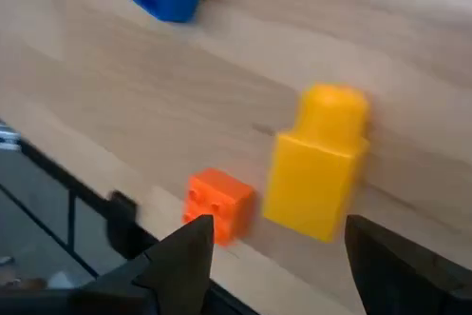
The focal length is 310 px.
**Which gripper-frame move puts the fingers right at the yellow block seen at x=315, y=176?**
1.4 cm to the right / 1.4 cm up / 1.2 cm forward

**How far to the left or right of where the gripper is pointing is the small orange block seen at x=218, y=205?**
2.7 cm to the left

